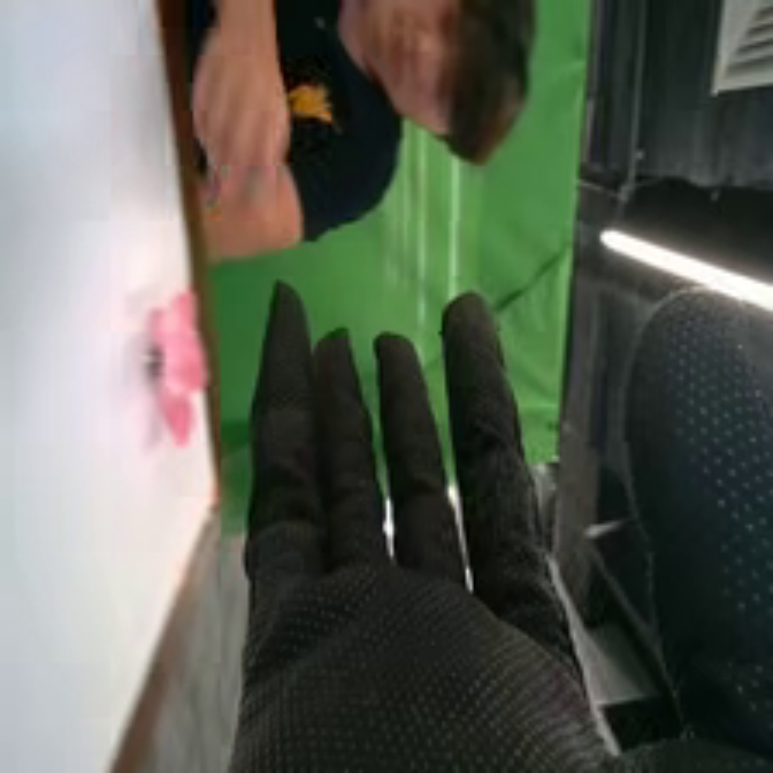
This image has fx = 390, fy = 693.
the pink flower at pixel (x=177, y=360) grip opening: 4 centimetres
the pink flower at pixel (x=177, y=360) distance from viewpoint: 32 centimetres
